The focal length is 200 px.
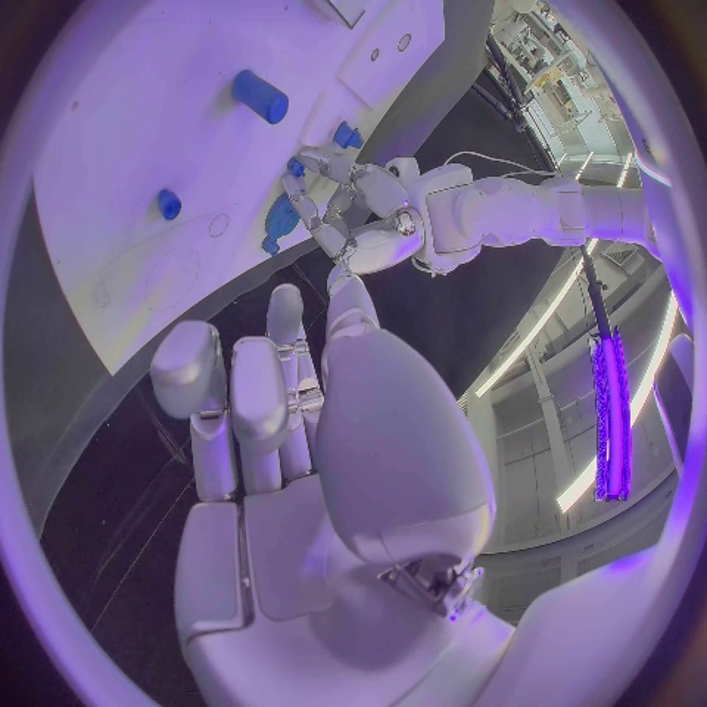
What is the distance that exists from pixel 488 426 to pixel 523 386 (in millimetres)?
605

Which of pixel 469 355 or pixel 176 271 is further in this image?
pixel 469 355

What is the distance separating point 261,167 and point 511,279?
41.34 inches

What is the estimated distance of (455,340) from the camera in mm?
941

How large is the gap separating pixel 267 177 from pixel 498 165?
2.496 feet

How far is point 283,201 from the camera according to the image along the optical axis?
0.215 metres

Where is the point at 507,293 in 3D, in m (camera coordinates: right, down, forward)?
(0.782, -0.226, 0.758)

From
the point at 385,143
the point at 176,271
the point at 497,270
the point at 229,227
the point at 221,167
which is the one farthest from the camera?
the point at 497,270

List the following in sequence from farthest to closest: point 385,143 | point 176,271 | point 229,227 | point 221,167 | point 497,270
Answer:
point 497,270 > point 385,143 > point 229,227 > point 176,271 > point 221,167

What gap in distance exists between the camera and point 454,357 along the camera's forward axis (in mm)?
983

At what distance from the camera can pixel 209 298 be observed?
0.755 feet

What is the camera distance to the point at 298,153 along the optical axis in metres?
0.178

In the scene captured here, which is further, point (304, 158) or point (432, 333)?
point (432, 333)

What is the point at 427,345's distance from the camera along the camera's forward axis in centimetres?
98.8

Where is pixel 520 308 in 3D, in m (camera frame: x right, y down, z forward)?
(0.877, -0.175, 0.759)

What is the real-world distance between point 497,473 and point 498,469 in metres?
0.069

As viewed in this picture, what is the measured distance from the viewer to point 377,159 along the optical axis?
362 mm

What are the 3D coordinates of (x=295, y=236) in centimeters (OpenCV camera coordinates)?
(-9.5, -17.3, 34.0)

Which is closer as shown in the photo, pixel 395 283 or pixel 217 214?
pixel 217 214

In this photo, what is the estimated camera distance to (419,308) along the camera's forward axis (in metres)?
0.904

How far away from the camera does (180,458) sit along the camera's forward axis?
553 mm

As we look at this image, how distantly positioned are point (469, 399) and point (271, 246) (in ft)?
7.862

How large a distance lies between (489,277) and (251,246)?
968mm
